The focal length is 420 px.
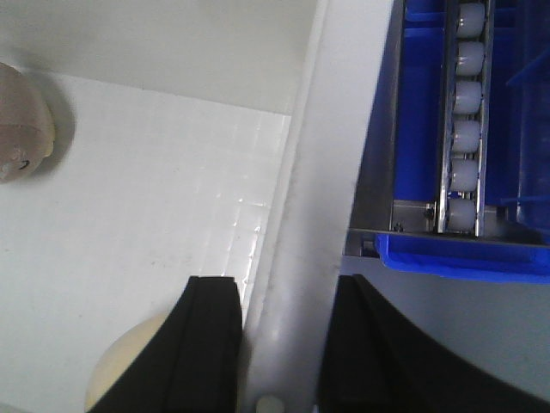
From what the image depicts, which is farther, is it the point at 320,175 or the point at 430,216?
the point at 430,216

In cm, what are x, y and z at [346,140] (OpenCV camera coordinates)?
(1.6, -1.2, 9.4)

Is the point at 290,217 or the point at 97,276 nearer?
the point at 290,217

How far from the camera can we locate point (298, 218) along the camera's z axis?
3.55 inches

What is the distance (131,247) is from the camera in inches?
13.28

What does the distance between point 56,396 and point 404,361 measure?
339 mm

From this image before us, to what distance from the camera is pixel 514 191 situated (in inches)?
14.57

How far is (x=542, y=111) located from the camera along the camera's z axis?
0.331 m

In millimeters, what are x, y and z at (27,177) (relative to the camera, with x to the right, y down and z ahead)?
(-202, -14, 347)

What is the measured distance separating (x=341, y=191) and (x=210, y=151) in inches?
9.92

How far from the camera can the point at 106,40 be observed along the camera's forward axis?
26.6 centimetres

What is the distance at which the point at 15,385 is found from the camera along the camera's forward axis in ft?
1.080

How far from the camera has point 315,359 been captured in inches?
3.37

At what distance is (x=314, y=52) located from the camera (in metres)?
0.097

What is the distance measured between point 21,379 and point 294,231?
1.121ft

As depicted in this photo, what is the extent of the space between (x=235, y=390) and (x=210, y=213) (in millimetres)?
251

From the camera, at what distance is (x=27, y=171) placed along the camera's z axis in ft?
1.030

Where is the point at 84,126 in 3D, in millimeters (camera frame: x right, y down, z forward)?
(-157, -56, 350)

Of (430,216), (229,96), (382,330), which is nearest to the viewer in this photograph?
(382,330)

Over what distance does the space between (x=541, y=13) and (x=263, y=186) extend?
0.904 ft

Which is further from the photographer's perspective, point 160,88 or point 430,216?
point 430,216

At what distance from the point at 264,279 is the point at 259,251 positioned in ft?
0.739

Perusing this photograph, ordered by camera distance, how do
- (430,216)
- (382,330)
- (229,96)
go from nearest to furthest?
(382,330) → (229,96) → (430,216)
